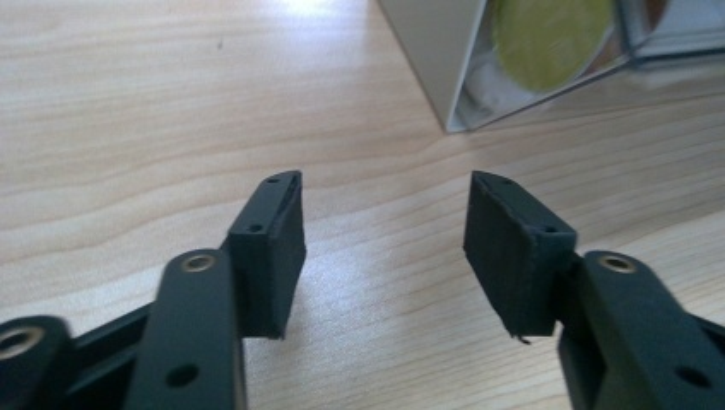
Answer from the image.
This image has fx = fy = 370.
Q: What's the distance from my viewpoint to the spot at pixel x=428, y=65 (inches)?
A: 7.2
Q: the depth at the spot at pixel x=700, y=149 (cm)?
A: 20.1
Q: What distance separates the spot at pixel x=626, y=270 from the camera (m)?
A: 0.069
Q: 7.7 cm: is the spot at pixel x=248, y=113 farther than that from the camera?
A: Yep
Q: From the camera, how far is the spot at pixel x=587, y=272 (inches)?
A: 2.7
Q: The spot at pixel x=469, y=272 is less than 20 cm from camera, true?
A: Yep
